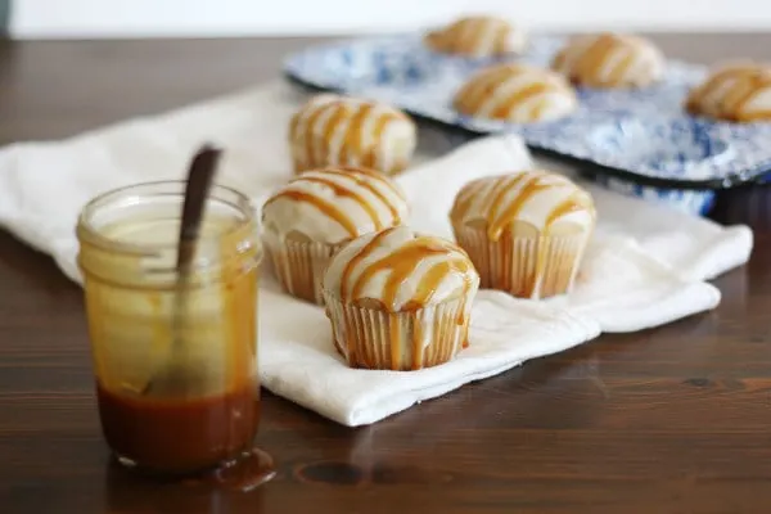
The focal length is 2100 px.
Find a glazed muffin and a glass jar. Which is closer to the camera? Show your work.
Glazed muffin: at (400, 300), depth ≈ 93.4 cm
Glass jar: at (172, 328), depth ≈ 82.4 cm
Depths: 82.4 < 93.4
Closer to the camera: glass jar
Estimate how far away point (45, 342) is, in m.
0.99
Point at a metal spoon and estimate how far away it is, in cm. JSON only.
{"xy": [185, 253], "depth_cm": 81.3}
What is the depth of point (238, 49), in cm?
162.4
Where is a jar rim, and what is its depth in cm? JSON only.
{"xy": [158, 247], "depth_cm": 81.5}
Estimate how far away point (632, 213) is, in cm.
117.1
